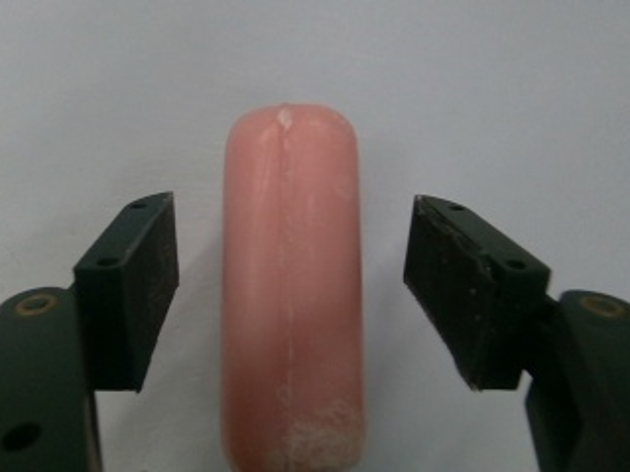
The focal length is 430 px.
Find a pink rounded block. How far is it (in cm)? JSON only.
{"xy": [292, 392], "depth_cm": 8.5}
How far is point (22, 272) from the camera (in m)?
0.136
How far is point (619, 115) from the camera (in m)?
0.152
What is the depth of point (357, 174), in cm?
9.8
